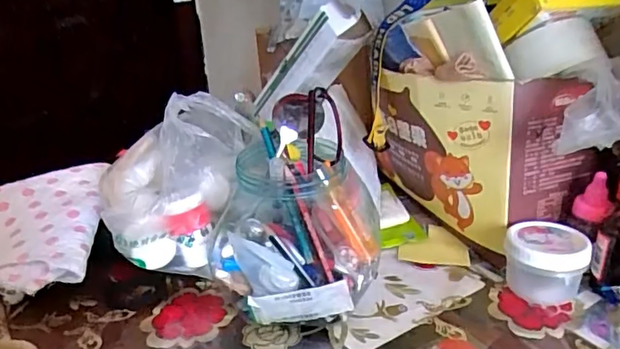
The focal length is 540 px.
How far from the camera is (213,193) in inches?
19.91

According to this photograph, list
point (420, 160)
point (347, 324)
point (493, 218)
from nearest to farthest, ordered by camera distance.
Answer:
1. point (347, 324)
2. point (493, 218)
3. point (420, 160)

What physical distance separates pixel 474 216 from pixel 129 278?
337 mm

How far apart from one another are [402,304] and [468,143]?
0.512ft

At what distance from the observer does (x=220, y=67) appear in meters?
1.46

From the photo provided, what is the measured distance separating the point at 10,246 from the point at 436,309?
39.8 centimetres

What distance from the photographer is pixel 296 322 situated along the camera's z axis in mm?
448

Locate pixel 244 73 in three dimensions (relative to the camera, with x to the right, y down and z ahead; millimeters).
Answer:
(-172, -266, 1409)

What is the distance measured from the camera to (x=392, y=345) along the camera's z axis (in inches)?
16.75

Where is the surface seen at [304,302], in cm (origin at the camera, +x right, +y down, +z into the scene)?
(-0.5, 10.4, 43.5)

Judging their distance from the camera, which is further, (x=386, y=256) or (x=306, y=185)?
(x=386, y=256)

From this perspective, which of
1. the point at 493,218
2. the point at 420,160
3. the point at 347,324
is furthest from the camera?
the point at 420,160

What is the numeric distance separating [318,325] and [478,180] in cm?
19.7

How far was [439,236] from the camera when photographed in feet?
1.88

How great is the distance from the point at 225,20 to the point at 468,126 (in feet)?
3.09

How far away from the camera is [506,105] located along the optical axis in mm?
459

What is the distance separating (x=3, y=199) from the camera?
1.803 feet

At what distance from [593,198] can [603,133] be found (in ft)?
0.35

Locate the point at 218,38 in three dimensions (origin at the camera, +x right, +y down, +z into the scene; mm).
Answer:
(-234, -349, 1376)

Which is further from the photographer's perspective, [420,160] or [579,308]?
[420,160]

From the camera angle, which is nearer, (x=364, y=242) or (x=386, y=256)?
(x=364, y=242)

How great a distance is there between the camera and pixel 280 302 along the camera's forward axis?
1.437ft

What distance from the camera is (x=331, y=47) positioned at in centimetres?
55.0
